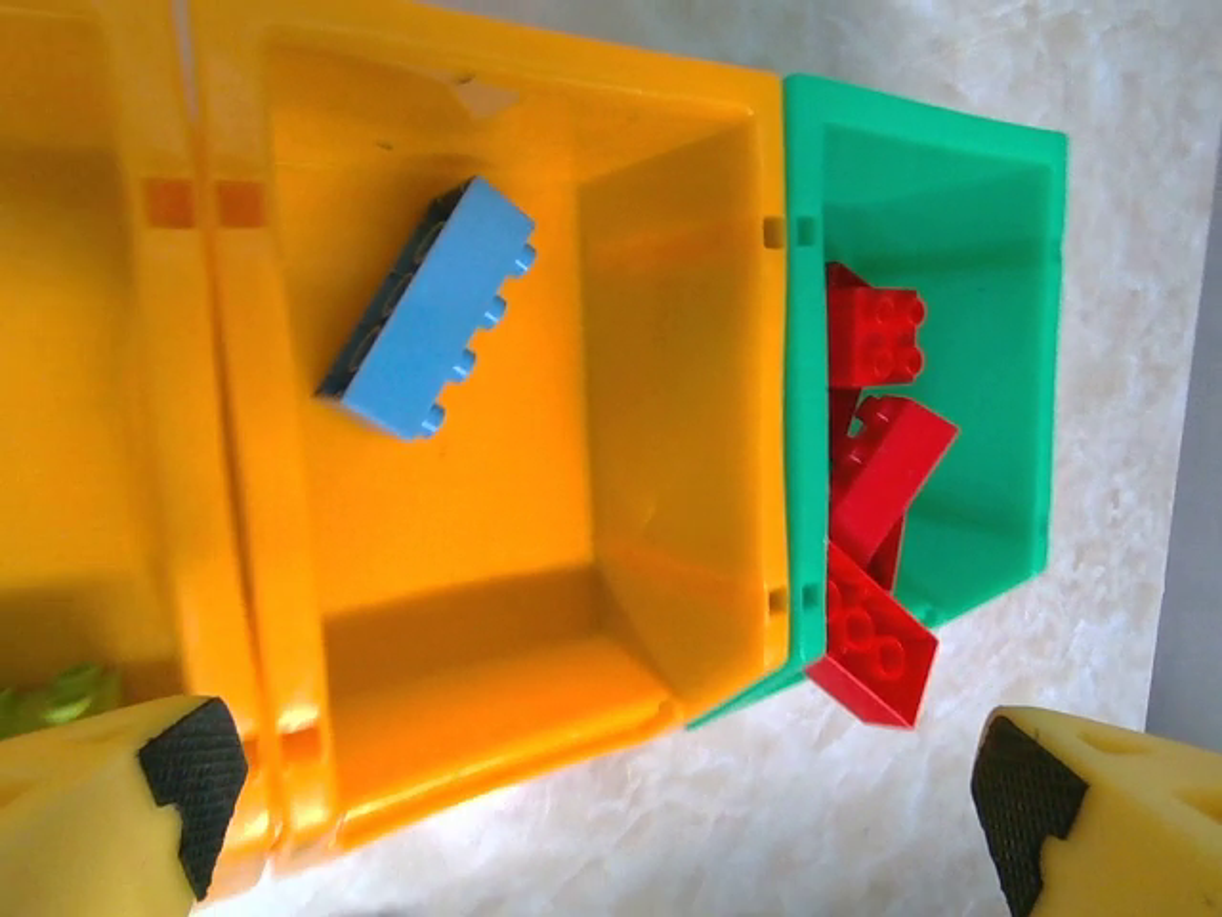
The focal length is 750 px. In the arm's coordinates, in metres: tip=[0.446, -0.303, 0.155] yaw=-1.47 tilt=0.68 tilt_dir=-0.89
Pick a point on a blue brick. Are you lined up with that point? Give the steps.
Blue brick: pixel (440, 295)
Spot straight below the gripper: (329, 548)
Offset right in the image ≈ 0.019 m
Offset up in the image ≈ 0.065 m
Image right, in the arm's axes = (cos(yaw), sin(yaw)) = (cos(-1.47), sin(-1.47)) = (0.101, -0.995)
Image up, in the arm's axes = (-sin(yaw), cos(yaw)) = (0.995, 0.101)
Move = offset right × image right + offset up × image up = 0.019 × (0.101, -0.995) + 0.065 × (0.995, 0.101) = (0.067, -0.012) m
Goal = tip + move = (0.446, -0.303) + (0.067, -0.012) = (0.513, -0.315) m
Distance to move = √(0.067² + (-0.012)²) = 0.068 m
Lined up (within 0.02 m)? 0.068 ≥ 0.02, so no
